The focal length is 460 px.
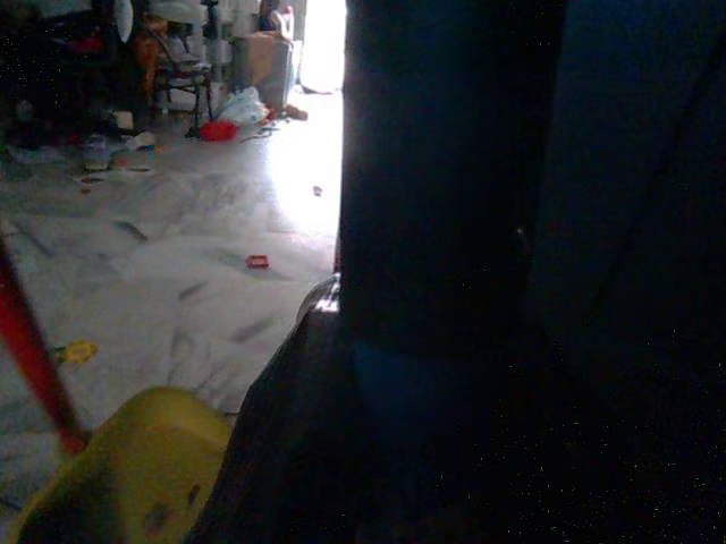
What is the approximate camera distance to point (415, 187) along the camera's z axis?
5.7cm

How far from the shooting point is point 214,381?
1110 mm

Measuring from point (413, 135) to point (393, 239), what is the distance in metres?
0.01

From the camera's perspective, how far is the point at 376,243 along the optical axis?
6.0 cm

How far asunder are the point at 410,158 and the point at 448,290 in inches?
0.69

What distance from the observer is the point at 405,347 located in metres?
0.06

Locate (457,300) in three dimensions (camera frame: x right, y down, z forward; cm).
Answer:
(1.2, 0.4, 6.0)

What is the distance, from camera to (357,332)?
0.210 ft

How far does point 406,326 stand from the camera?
6.1 centimetres

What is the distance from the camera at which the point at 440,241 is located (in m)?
0.06

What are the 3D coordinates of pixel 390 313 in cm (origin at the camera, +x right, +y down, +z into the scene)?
(0.4, 0.6, 6.1)

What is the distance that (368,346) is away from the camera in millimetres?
63

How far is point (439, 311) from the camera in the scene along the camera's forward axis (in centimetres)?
6.0

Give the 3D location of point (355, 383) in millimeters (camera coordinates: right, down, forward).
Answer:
(-1, 16, 63)
